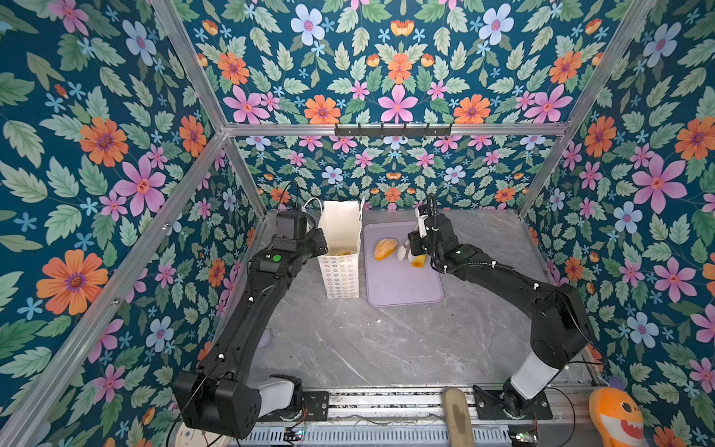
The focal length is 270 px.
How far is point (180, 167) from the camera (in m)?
0.783
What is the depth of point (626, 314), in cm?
75.9
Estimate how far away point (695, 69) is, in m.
0.583
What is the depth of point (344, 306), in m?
0.952
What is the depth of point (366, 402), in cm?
77.0
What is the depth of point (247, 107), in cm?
90.5
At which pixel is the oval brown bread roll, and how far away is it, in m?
(384, 247), 1.041 m
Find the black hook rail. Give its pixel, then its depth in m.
(359, 131), 0.937 m
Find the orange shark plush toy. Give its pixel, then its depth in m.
(617, 417), 0.668 m
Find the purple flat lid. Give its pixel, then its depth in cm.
(267, 338), 86.0 cm
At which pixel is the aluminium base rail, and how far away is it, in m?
(387, 417), 0.743 m
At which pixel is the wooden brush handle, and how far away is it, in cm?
(460, 428), 69.1 cm
